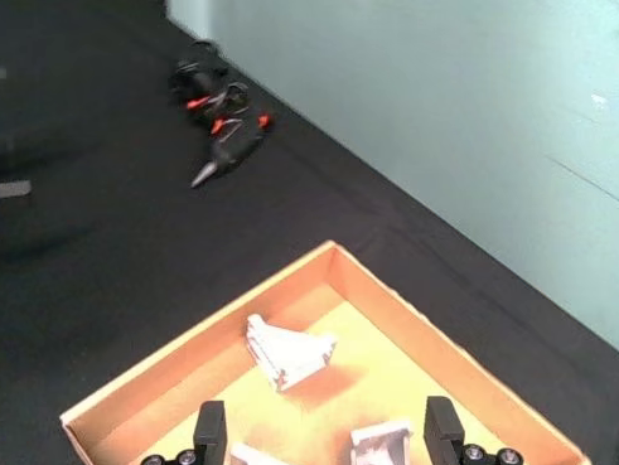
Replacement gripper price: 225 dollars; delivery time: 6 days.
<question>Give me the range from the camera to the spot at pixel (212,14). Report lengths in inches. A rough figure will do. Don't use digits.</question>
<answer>forty inches</answer>
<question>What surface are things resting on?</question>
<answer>A dark, black surface</answer>
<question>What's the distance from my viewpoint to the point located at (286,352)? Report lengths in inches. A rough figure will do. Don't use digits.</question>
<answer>eleven inches</answer>
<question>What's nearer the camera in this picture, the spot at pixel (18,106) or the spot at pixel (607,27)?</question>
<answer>the spot at pixel (18,106)</answer>
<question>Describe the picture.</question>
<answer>A robot gripper's dark fingers reach over a shallow orange-tan box holding a few whitish parts, with pliers and a tangle of dark items lying behind it near a pale wall.</answer>
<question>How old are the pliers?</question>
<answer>Can't tell from the photo</answer>
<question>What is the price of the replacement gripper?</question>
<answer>The replacement gripper costs 225 dollars.</answer>
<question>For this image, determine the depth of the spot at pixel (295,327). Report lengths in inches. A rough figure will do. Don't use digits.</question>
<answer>thirteen inches</answer>
